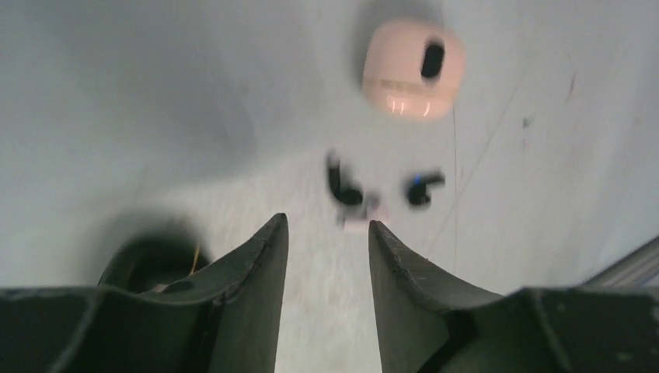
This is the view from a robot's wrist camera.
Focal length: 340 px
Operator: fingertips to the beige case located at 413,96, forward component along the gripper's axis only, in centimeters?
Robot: About 5.3 cm.
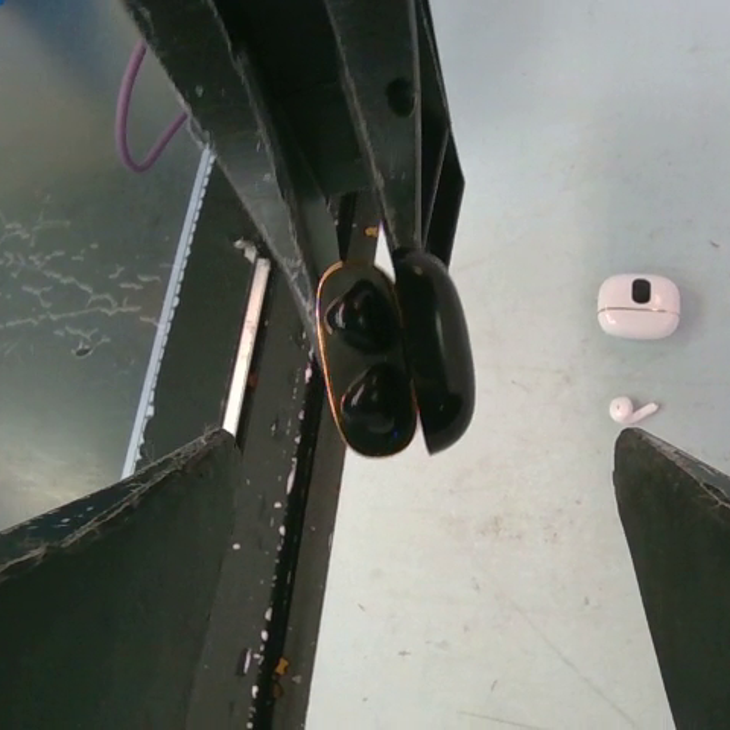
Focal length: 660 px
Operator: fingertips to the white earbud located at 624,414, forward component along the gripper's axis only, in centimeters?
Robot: About 16.5 cm.
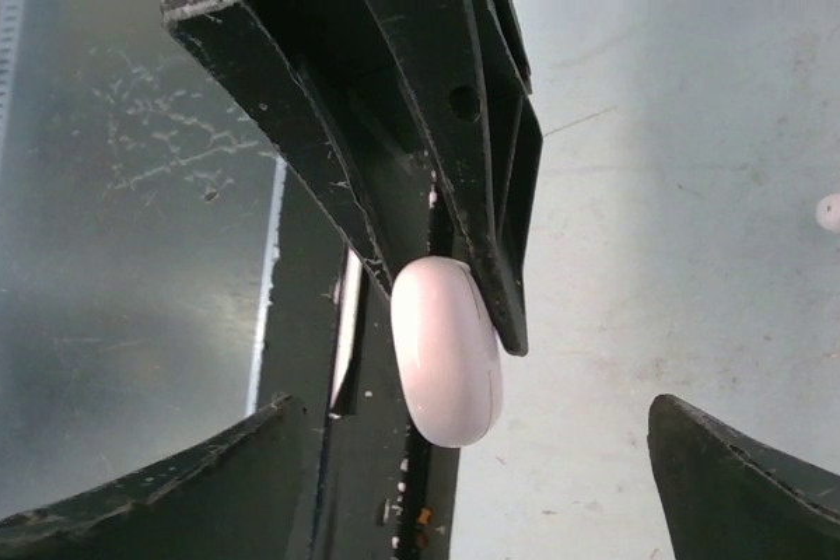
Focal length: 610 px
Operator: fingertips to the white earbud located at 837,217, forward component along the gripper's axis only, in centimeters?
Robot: About 13.9 cm.
